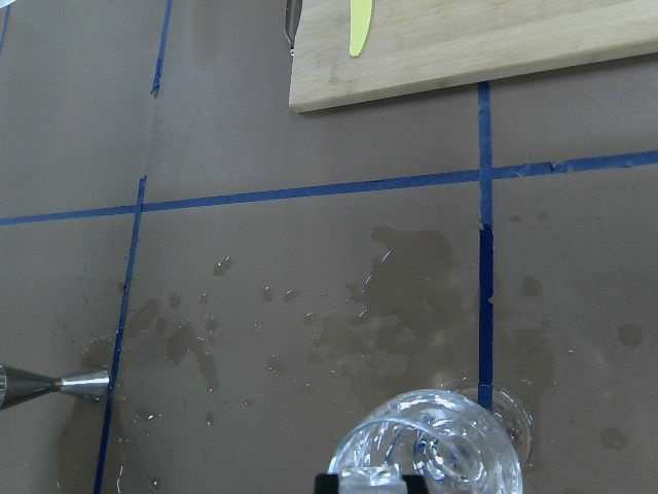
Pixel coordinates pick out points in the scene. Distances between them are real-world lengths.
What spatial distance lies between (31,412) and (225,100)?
1.467ft

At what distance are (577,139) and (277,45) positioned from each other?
32.5cm

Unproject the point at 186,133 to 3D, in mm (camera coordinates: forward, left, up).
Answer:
(559, 169, 132)

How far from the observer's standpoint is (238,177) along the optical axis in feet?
1.67

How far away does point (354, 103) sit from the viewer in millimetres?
455

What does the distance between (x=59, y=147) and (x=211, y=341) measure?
1.313 feet

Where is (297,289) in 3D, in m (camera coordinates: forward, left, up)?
(0.447, 0.031, -0.042)

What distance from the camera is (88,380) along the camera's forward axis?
519mm

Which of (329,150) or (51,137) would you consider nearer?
(329,150)

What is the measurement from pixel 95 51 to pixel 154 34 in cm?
11.9

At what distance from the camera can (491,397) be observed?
353 mm

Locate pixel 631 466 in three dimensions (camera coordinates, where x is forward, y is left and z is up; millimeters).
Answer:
(307, -196, -144)

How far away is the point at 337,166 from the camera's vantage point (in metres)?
0.46

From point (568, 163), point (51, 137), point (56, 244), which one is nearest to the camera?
point (568, 163)

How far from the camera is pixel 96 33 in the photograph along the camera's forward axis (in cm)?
68.8

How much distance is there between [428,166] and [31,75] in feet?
2.22

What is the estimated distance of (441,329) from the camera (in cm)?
38.0

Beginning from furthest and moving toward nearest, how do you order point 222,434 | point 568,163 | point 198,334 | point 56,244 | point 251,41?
1. point 56,244
2. point 251,41
3. point 198,334
4. point 222,434
5. point 568,163

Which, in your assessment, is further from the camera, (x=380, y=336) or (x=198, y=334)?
(x=198, y=334)

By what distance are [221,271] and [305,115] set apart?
0.18 m

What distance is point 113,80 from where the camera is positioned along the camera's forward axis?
2.118 ft

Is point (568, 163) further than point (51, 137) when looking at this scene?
No

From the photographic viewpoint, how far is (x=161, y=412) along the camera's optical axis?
1.608ft
